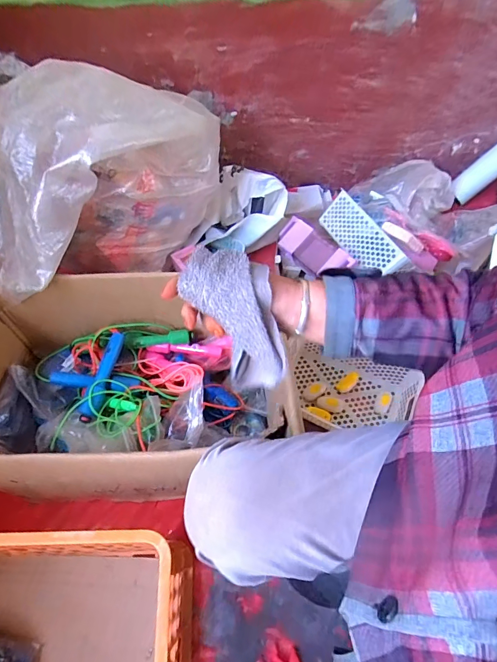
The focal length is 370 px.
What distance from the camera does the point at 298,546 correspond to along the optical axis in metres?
0.336

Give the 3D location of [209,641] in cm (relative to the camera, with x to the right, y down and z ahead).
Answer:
(-7.0, 54.9, 63.5)

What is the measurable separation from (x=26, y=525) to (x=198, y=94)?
1.074 metres

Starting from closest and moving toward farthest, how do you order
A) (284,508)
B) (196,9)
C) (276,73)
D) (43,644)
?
(284,508) < (43,644) < (196,9) < (276,73)

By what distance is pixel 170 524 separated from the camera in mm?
730

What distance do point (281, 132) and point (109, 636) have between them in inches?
47.90

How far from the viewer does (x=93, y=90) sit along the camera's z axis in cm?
63.6

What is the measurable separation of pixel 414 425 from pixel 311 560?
17.5 cm

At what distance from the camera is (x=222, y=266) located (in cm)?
37.4

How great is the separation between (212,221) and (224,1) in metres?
0.445

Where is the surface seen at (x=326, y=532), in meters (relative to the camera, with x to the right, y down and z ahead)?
(0.071, 0.187, 0.340)

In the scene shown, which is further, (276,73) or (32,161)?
(276,73)

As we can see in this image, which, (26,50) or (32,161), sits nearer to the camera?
(32,161)

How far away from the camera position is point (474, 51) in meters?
0.923

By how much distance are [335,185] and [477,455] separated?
44.00 inches

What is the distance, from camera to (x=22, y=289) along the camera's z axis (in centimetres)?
64.0

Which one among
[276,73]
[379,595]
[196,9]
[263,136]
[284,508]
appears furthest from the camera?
[263,136]

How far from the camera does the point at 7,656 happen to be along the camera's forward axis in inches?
22.55

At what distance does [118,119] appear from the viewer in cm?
63.9

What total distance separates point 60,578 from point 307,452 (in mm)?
586

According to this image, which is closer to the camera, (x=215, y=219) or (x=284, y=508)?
(x=284, y=508)

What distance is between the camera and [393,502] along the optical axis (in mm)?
280

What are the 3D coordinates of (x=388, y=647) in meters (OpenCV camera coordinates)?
(0.093, 0.211, 0.245)
